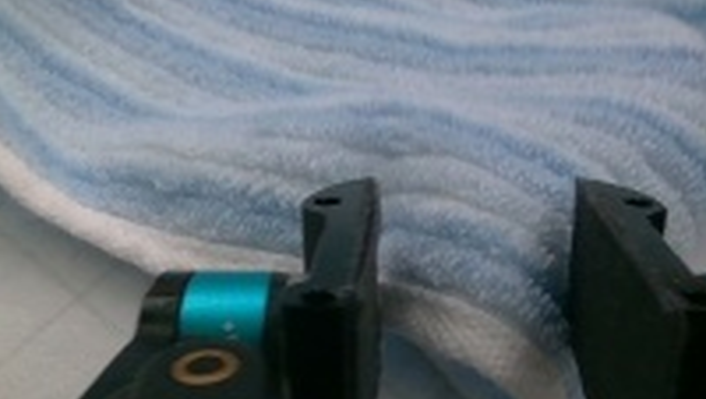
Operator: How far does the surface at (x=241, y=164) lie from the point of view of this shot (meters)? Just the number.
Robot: 0.116
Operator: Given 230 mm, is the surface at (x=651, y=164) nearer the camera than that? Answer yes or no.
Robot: yes
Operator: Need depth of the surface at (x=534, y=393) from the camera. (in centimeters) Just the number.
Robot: 9.5
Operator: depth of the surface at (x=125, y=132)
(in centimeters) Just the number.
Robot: 12.8
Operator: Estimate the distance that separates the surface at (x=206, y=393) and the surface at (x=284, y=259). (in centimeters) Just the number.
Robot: 4.4
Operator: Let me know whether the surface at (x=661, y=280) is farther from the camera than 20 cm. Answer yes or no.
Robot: no
